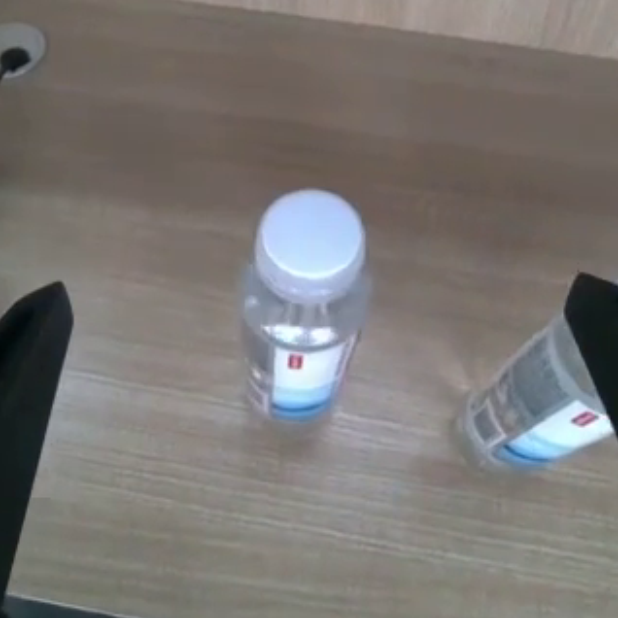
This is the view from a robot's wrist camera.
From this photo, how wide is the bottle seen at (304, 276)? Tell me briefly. About 5.5 centimeters.
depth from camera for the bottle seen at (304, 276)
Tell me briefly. Depth: 24.9 centimeters.
